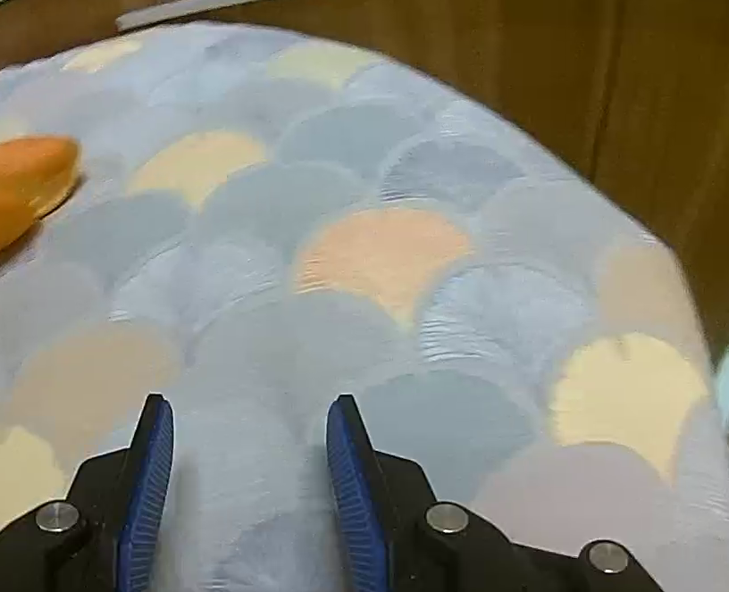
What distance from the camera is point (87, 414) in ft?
0.48

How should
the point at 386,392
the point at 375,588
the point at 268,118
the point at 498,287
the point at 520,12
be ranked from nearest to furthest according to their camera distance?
the point at 375,588 < the point at 386,392 < the point at 498,287 < the point at 268,118 < the point at 520,12

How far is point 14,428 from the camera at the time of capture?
0.14 m

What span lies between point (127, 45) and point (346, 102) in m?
0.16

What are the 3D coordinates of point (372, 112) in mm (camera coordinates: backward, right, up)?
(-228, 5, 78)

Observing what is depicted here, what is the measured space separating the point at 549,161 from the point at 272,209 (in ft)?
0.37

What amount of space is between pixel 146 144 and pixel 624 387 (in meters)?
0.21

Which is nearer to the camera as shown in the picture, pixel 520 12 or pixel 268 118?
pixel 268 118

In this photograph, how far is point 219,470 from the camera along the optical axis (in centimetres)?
13.5

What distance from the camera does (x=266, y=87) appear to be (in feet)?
0.81

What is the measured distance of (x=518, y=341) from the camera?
0.514 ft

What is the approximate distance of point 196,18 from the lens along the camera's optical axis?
1.056 feet

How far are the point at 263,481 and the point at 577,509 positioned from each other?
0.265 feet

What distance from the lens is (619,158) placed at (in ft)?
1.51

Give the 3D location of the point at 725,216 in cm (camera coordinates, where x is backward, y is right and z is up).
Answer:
(-52.7, 42.1, 8.4)

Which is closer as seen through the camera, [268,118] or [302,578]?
[302,578]

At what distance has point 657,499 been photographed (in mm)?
125

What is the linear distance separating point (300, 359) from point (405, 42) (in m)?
0.29

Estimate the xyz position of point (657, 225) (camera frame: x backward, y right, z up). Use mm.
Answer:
(-530, 319, 71)

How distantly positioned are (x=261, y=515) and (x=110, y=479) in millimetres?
52

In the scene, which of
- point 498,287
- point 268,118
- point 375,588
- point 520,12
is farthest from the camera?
point 520,12

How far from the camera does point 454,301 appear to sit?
16.6 centimetres

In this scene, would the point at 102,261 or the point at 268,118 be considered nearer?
the point at 102,261
